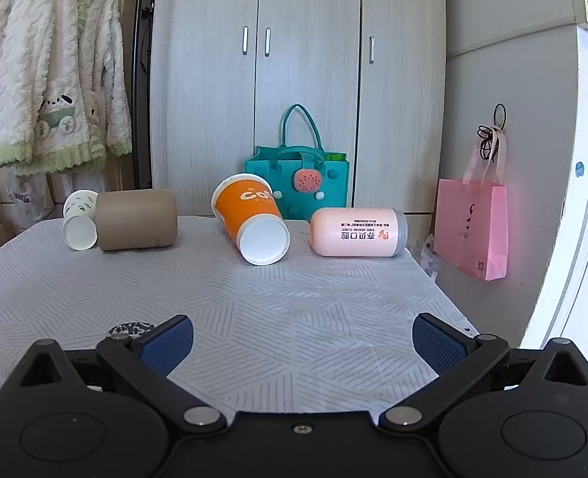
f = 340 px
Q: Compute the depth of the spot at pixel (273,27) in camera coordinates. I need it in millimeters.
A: Estimated at 942 millimeters.
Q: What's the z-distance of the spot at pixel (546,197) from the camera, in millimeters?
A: Roughly 641 millimeters from the viewpoint.
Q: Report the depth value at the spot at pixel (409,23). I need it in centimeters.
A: Estimated at 98.1 centimeters.
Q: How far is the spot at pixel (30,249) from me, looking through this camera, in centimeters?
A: Its depth is about 37.8 centimeters.
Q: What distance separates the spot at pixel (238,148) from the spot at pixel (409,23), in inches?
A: 29.6 inches or so.
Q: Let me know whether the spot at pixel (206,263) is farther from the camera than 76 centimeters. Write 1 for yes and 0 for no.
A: 0
